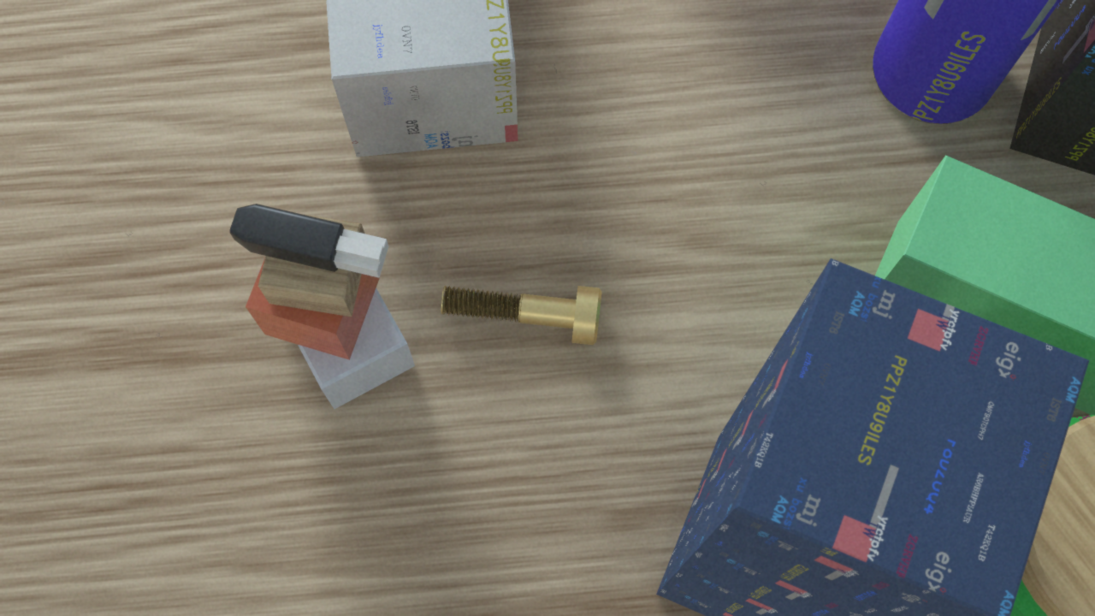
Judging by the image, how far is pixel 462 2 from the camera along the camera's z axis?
48.4cm

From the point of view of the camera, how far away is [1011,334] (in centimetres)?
30.4

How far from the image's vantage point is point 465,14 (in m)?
0.483

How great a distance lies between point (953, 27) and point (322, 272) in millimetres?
249

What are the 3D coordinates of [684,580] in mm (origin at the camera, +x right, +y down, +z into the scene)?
(45, 90, 423)

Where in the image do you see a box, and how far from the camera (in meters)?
(878, 464), 0.294 meters

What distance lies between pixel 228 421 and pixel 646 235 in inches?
7.25

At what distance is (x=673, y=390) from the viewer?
511 millimetres

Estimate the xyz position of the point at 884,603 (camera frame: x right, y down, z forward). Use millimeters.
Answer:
(84, 74, 320)

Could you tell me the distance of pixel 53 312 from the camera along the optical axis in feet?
1.702

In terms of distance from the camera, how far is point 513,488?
1.634 ft

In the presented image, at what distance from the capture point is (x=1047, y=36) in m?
0.543

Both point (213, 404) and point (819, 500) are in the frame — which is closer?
point (819, 500)

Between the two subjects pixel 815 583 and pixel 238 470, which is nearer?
pixel 815 583

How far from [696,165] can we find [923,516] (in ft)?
0.895

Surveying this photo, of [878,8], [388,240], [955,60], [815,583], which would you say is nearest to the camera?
[815,583]

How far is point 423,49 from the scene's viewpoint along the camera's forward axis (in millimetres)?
478

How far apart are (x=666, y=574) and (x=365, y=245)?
16.3 cm

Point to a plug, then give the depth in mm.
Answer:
(307, 240), 420 mm
